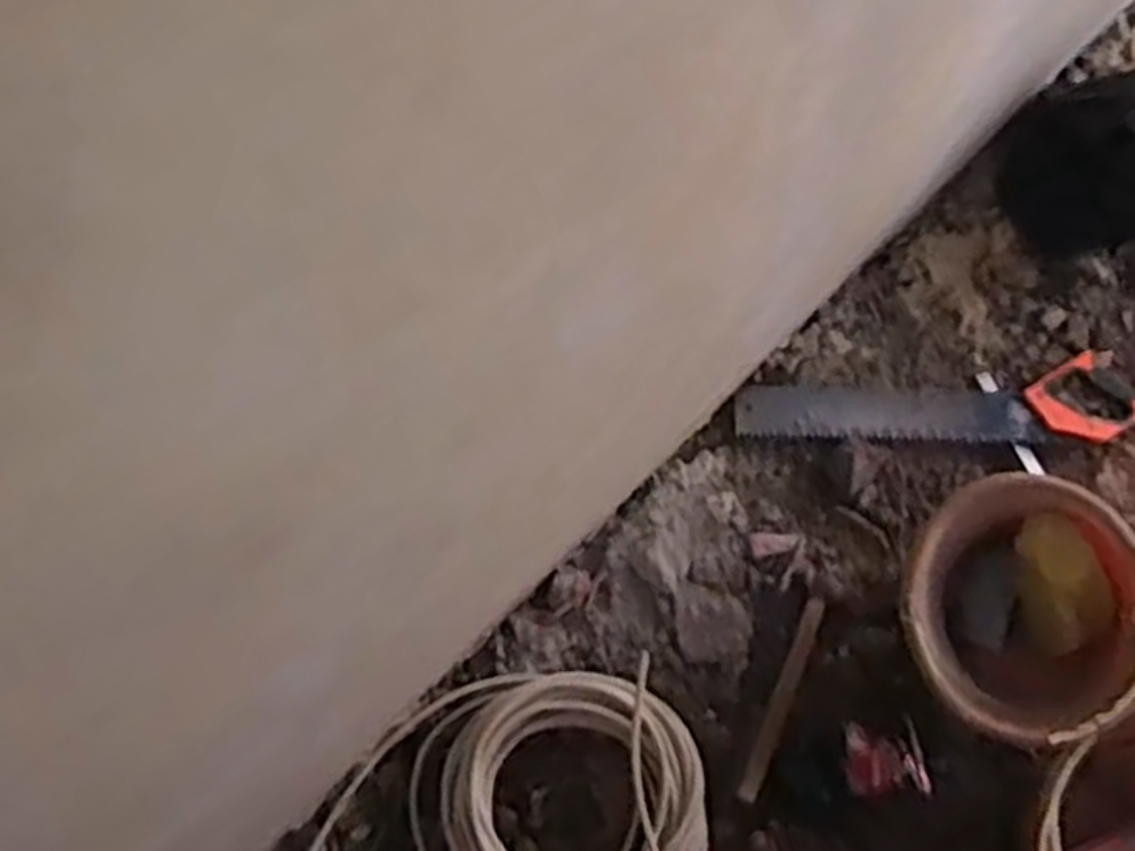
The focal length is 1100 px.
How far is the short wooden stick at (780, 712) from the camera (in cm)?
138.1
